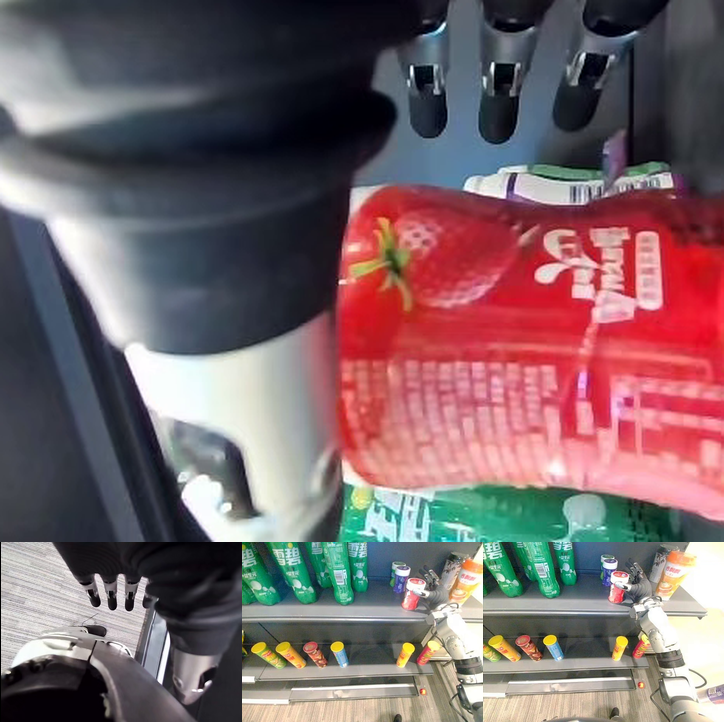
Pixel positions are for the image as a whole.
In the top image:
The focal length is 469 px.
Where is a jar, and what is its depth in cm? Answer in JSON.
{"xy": [610, 355], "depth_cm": 7.9}
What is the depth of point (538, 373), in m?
0.082
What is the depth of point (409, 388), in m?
0.088
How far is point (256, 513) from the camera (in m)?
0.072
